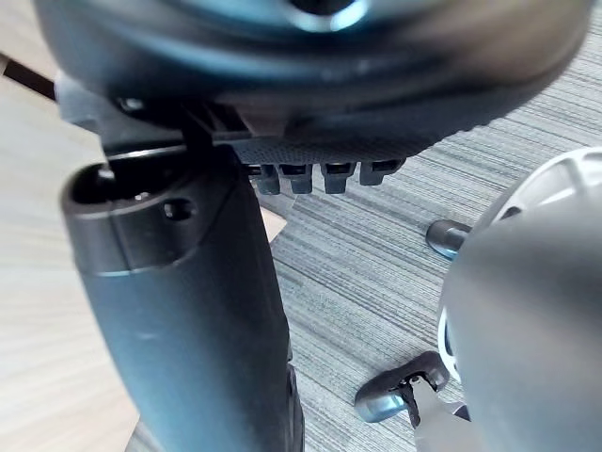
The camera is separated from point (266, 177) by 10.7 centimeters.
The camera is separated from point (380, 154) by 7.6 centimeters.
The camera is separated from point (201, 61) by 4.4 centimeters.
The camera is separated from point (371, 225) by 58.1 centimeters.
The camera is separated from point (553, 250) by 9.9 centimeters.
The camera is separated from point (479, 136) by 54.7 centimeters.
